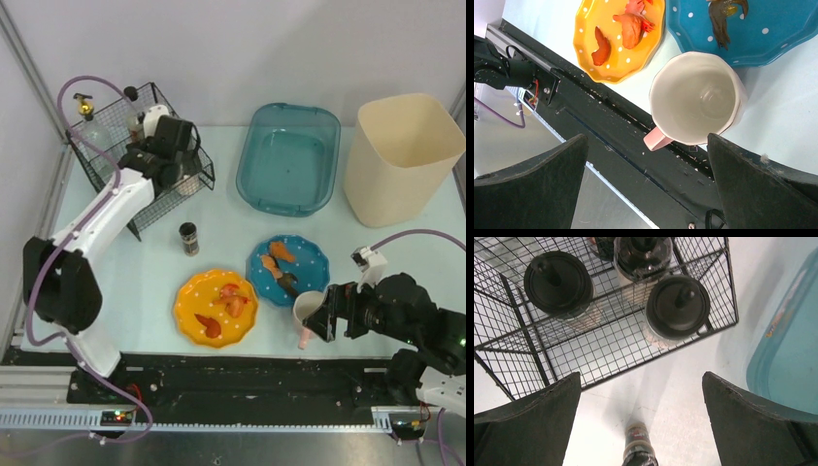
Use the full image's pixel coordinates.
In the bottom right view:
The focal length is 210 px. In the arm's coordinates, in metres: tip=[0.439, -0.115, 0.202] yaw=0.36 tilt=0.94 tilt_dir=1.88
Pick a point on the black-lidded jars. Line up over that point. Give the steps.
Black-lidded jars: pixel (678, 306)
Spot straight below the gripper: (635, 372)
Offset right in the picture ~ 0.037 m
Offset up in the picture ~ 0.064 m
Picture right, in the arm's axes = (cos(yaw), sin(yaw)) = (cos(0.36), sin(0.36)) = (0.936, 0.352)
Picture up, in the arm's axes = (-sin(yaw), cos(yaw)) = (-0.352, 0.936)
Move = offset right * picture right + offset up * picture up = 0.037 * (0.936, 0.352) + 0.064 * (-0.352, 0.936) = (0.012, 0.073) m
New position = tip + move = (0.439, -0.115) + (0.012, 0.073) = (0.451, -0.042) m
Length of the move = sqrt(0.012**2 + 0.073**2) = 0.074 m
Lined up to begin with (within 0.02 m)? 0.074 >= 0.02, so no
